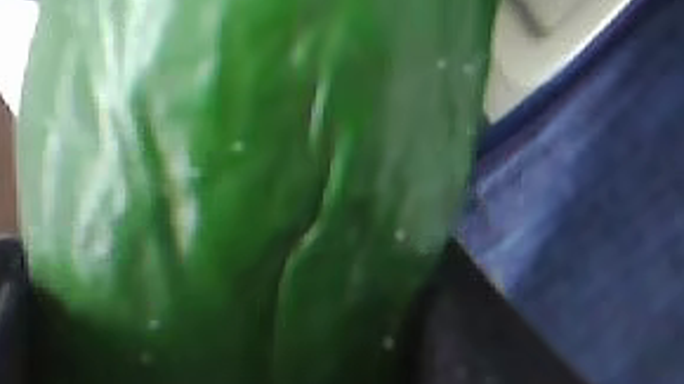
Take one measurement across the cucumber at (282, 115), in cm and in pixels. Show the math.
Actual size ≈ 3.9 cm
Opposite edges: (26, 82), (473, 140)
Size in pixels = sqrt((473 - 26)^2 + (140 - 82)^2) = 451 px
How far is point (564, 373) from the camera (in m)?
0.089
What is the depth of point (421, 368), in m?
0.098
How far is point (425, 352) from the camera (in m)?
0.097
